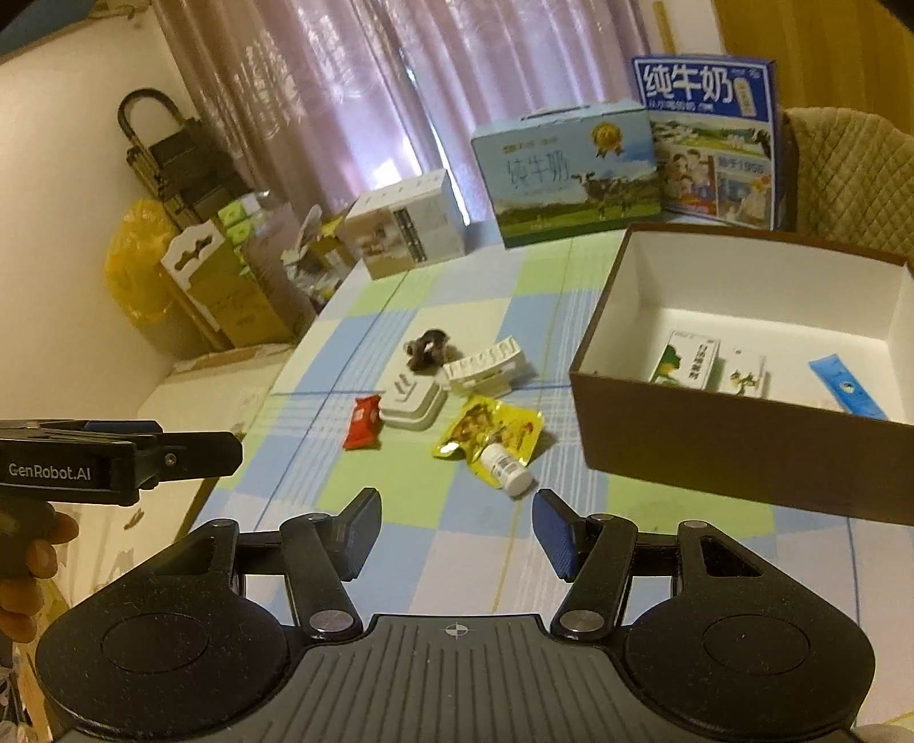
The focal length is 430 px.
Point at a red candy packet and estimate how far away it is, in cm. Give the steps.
Pixel: (361, 423)
Opposite edges: (360, 449), (368, 395)
Apparent span = sqrt((368 - 360)^2 + (449 - 395)^2) = 55 px
True span ≈ 6.6 cm
Depth = focal length * true span / apparent span = 430 * 6.6 / 55 = 51.6 cm
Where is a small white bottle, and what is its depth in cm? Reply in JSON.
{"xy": [504, 469], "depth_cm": 36.9}
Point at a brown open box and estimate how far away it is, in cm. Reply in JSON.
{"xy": [737, 440], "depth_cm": 25.1}
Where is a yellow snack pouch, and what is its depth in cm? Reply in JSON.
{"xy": [493, 432], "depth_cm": 41.2}
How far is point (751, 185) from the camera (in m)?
0.480
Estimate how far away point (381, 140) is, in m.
1.485
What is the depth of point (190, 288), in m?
1.241
